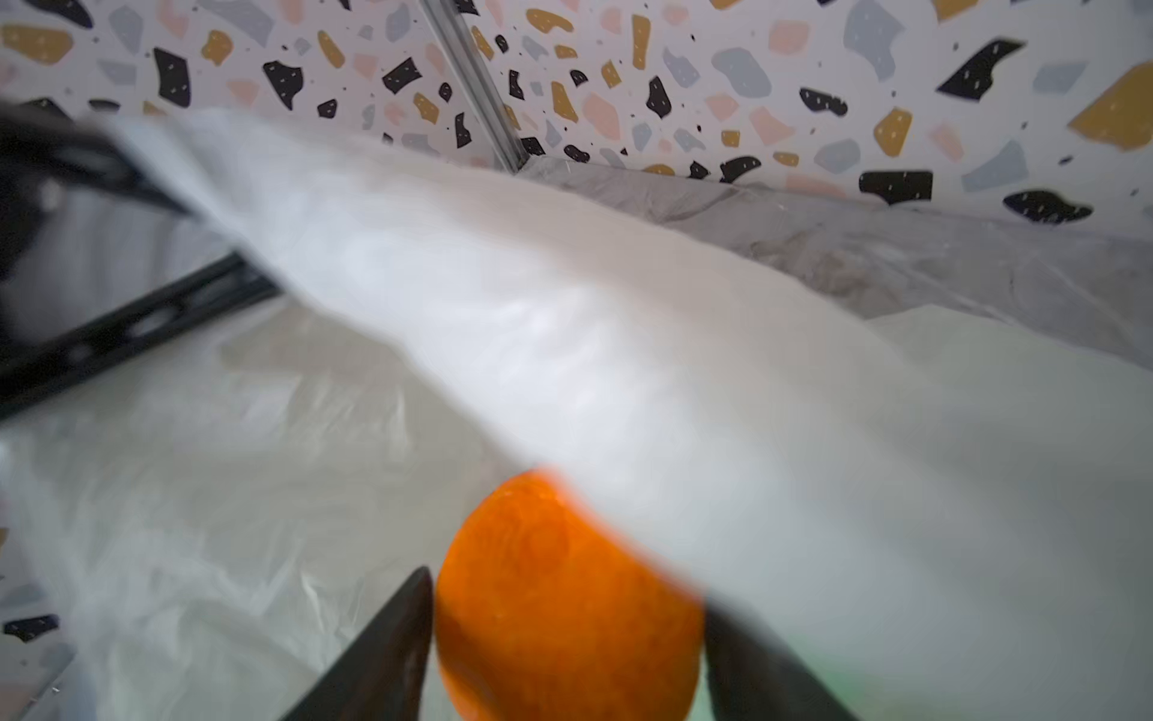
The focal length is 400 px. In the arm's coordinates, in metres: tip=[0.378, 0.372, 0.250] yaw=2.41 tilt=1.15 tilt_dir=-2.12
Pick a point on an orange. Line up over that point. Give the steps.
Orange: pixel (560, 637)
Going straight down, the gripper lands at: (570, 588)
Offset right in the picture ≈ 0.007 m, after correcting for the viewing angle (in raw pixels, the point is left of the landing spot)
Offset up in the picture ≈ -0.010 m
Picture right, in the arm's axes = (cos(yaw), sin(yaw)) = (cos(2.41), sin(2.41)) = (-0.744, 0.668)
Picture up, in the arm's axes = (-sin(yaw), cos(yaw)) = (-0.668, -0.744)
Move = offset right × picture right + offset up × picture up = 0.007 × (-0.744, 0.668) + (-0.010) × (-0.668, -0.744) = (0.001, 0.012) m
Target = tip + move = (0.378, 0.372) + (0.001, 0.012) = (0.379, 0.384) m
Length of the move = √(0.001² + 0.012²) = 0.012 m
Lined up already (within 0.02 m)? 0.012 < 0.02, so yes
